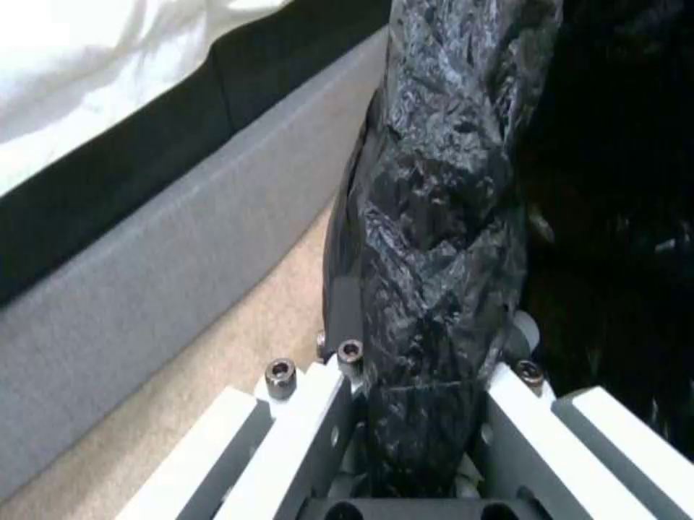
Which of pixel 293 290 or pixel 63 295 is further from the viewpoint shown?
pixel 293 290

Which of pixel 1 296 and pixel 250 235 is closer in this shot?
pixel 1 296

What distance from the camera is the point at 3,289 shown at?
0.346 meters

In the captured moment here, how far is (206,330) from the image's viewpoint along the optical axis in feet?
1.815

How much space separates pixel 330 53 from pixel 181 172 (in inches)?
12.68

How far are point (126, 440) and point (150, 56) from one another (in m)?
0.359

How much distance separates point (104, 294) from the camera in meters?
0.421

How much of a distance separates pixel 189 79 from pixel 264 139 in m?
0.128

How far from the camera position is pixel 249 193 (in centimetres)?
53.9

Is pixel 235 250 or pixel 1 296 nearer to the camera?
pixel 1 296

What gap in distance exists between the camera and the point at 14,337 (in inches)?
14.44

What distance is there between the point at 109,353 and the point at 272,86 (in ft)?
1.191

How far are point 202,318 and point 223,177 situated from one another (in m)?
0.167

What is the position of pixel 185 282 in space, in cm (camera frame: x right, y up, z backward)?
(-23.2, -2.0, -49.9)

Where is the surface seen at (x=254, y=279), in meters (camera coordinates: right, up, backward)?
(-0.159, -0.021, -0.595)

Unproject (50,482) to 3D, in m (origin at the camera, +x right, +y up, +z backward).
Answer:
(-0.372, -0.206, -0.436)

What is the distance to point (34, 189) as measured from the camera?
338 millimetres

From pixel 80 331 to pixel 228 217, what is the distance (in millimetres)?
208

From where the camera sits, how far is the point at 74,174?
36.1 cm

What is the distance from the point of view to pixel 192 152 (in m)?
0.469

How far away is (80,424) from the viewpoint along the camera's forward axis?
454 mm
